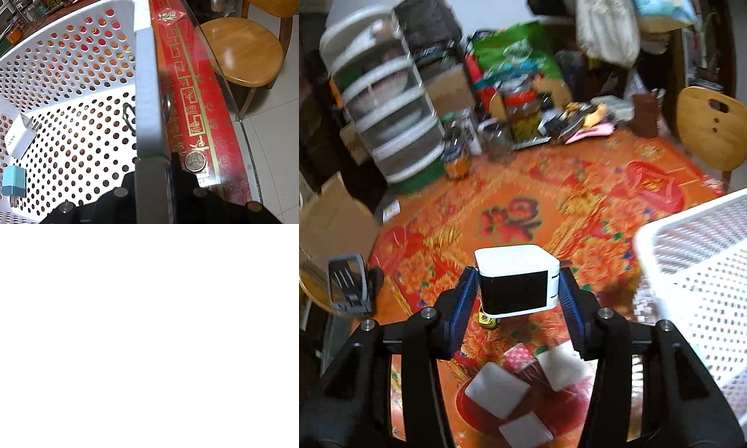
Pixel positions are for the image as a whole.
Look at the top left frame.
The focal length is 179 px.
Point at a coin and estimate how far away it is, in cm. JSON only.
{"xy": [194, 161], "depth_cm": 17.7}
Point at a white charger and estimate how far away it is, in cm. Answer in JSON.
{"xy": [21, 137], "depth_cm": 21.4}
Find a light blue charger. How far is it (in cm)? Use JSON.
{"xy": [13, 180], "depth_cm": 18.0}
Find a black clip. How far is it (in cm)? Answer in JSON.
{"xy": [128, 115], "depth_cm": 21.0}
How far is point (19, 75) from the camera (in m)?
0.196
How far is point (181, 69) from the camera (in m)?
0.235
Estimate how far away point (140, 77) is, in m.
0.077
